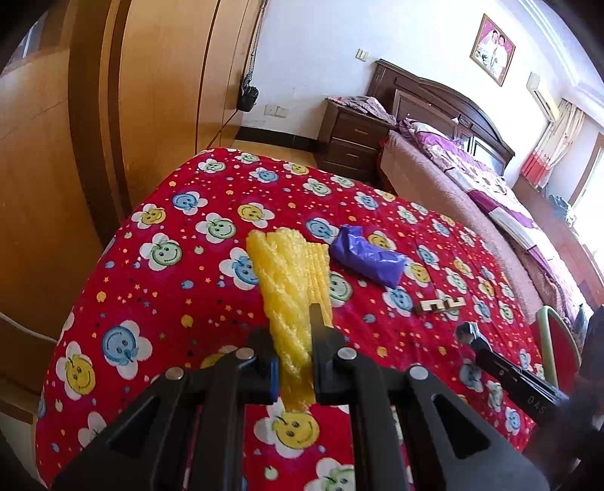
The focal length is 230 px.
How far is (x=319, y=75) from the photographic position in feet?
4.552

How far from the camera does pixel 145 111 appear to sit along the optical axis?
0.271 m

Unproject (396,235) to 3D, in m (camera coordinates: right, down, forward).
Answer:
(0.125, -0.018, 0.281)

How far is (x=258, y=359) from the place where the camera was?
0.072 metres

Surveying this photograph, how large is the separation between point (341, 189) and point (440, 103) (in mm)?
2053

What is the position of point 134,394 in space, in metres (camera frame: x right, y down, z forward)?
(-0.101, 0.089, 0.094)

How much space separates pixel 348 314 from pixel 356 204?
173 mm

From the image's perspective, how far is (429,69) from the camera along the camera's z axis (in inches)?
50.67

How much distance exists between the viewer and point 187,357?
12.5cm

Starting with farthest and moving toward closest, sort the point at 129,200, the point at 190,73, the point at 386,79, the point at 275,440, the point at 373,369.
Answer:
the point at 386,79
the point at 190,73
the point at 129,200
the point at 275,440
the point at 373,369

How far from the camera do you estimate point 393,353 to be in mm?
164

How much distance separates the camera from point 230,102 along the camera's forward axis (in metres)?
0.981

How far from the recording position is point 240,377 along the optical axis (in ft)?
0.209

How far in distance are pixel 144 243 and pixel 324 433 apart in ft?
0.665

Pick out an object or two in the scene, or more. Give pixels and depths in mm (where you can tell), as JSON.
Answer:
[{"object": "wooden wardrobe", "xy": [57, 151]}, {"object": "notched wooden block", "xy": [440, 304], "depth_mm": 205}, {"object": "crumpled purple plastic bag", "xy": [366, 261], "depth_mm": 204}, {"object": "yellow foam net sleeve", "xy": [287, 276]}, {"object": "red smiley-flower cloth", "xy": [151, 287], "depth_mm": 149}]

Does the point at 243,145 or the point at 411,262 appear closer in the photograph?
the point at 411,262

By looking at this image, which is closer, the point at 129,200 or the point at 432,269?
the point at 432,269

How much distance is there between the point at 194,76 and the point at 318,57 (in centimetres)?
137.8
